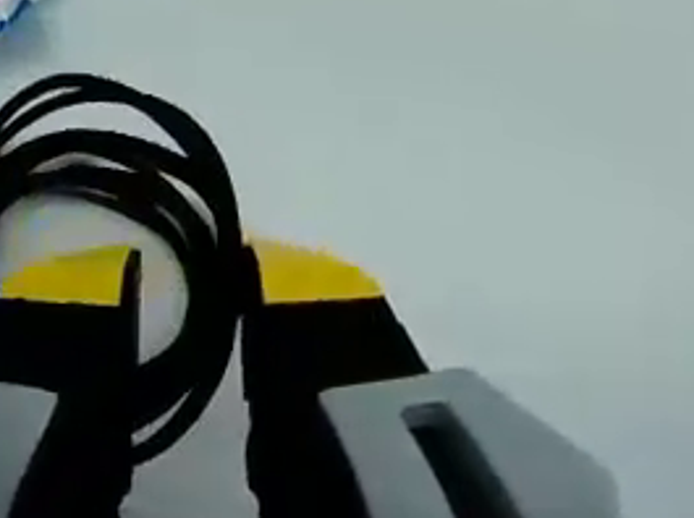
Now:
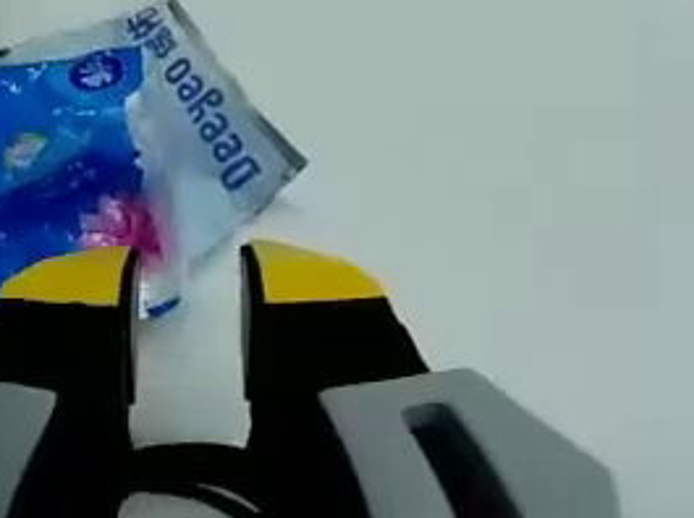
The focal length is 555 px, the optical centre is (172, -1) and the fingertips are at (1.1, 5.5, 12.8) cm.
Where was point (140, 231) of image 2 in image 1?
out of view
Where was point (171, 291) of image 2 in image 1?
[22, 2]
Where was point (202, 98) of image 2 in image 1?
out of view
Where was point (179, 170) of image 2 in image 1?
out of view
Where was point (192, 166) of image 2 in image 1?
out of view
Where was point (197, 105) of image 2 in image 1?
out of view
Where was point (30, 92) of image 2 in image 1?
out of view
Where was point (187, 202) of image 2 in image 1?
out of view
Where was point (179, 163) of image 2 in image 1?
out of view
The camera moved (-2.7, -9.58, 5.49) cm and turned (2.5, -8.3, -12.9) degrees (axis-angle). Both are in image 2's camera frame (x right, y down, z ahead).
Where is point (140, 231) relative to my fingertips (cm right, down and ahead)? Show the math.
Same point in image 1: out of view, so can't triangulate
Estimated depth: about 17.5 cm
Right of the camera: about -1.1 cm
Down from the camera: about 7.8 cm
From the fingertips = (right, down, depth) - fingertips = (-1.1, 7.8, 17.5) - (1.1, 5.5, 12.8) = (-2.2, 2.3, 4.7) cm
Between the fingers? no
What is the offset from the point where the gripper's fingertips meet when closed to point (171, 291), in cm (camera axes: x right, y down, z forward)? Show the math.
Same point in image 1: (22, 2)
Lens distortion: too large to triangulate
Estimated depth: about 16.4 cm
Right of the camera: about 0.0 cm
Down from the camera: about 9.6 cm
From the fingertips = (right, down, depth) - fingertips = (0.0, 9.6, 16.4) - (1.1, 5.5, 12.8) = (-1.1, 4.1, 3.6) cm
Between the fingers? no
